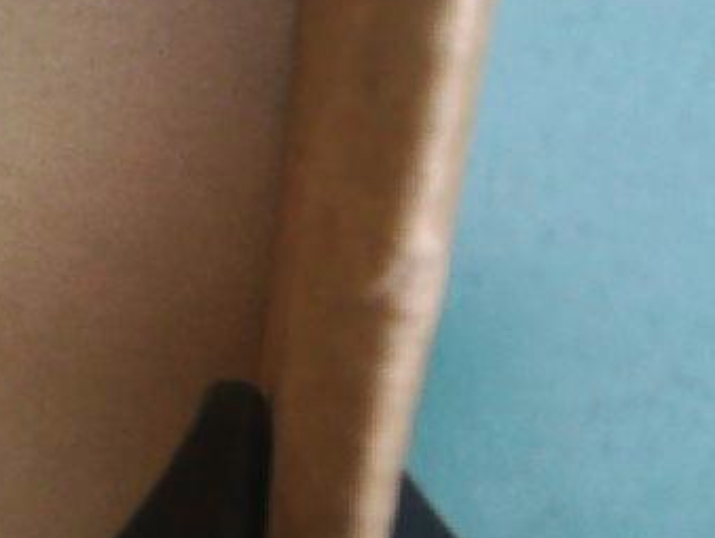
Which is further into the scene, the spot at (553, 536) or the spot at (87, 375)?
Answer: spot at (553, 536)
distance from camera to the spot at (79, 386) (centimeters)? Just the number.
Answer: 14.6
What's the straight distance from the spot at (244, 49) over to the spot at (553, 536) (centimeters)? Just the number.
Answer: 9.2
